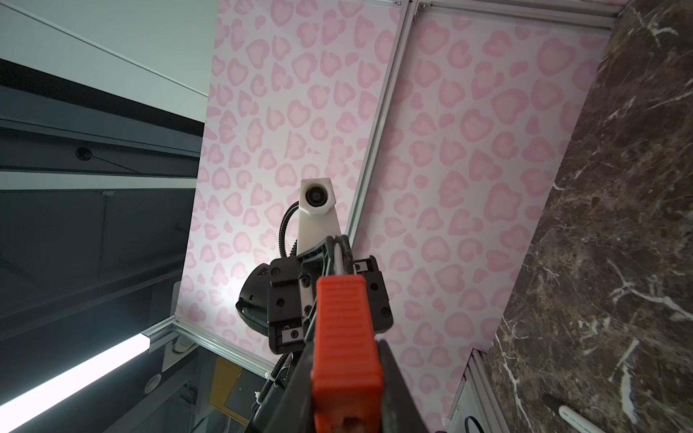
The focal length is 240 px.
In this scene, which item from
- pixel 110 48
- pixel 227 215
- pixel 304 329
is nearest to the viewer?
pixel 304 329

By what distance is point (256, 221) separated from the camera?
758 mm

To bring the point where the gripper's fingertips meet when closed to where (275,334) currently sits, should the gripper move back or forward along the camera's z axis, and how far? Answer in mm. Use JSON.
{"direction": "forward", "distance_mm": 96}

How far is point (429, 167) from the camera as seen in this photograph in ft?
2.025

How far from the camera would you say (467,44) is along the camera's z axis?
56.5 cm

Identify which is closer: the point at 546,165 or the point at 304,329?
the point at 304,329

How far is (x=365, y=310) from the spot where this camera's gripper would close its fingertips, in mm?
21

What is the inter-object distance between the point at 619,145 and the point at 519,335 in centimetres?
33.3

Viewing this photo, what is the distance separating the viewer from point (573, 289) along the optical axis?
0.365 m

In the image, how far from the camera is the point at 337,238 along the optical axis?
158 millimetres

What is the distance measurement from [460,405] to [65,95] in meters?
2.647

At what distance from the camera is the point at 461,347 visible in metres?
0.640

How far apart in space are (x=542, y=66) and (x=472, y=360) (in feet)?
2.185

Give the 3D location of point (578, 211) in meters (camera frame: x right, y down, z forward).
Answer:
(0.386, -0.010, 0.400)

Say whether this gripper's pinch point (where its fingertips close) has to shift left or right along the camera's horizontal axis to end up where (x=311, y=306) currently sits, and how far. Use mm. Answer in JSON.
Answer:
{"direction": "left", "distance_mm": 24}

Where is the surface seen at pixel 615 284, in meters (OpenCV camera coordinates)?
(0.337, 0.078, 0.301)

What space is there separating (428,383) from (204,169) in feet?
2.968

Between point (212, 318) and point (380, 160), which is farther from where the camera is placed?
point (212, 318)

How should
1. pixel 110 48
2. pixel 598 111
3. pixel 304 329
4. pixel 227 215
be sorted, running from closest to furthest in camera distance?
pixel 304 329
pixel 598 111
pixel 227 215
pixel 110 48

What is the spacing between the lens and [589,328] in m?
0.319

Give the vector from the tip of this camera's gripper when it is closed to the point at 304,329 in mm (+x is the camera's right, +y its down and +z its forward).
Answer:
(-27, 23, 75)

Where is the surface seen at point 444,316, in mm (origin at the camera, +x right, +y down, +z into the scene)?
(265, 246, 645)

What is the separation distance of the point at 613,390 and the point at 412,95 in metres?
0.591

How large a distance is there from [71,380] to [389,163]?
898 mm

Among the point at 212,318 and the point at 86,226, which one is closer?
the point at 212,318

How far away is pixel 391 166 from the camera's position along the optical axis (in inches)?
25.19

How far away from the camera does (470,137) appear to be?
0.586m
